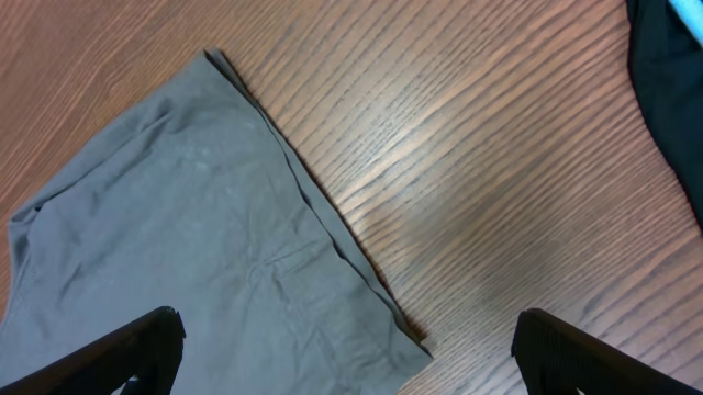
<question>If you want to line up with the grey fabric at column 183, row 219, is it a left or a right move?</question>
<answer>left</answer>
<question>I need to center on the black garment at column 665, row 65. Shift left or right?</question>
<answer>right</answer>
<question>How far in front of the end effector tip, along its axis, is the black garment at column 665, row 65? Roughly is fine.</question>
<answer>15 centimeters</answer>
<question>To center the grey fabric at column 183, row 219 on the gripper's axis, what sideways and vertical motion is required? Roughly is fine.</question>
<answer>left 14 centimeters and down 7 centimeters</answer>
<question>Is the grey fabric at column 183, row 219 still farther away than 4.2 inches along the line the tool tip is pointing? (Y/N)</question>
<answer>Y</answer>
